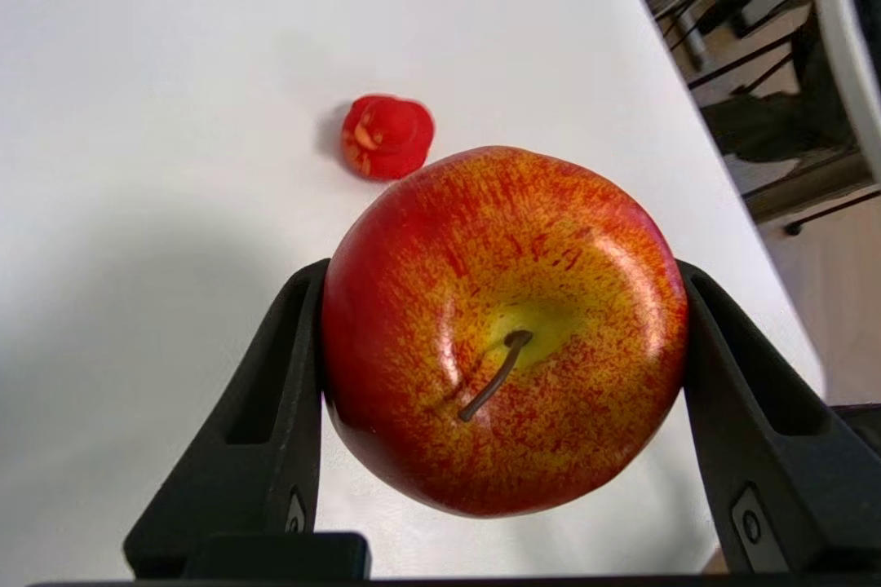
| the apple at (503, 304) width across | 2.6 inches |
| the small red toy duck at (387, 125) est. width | 1.7 inches |
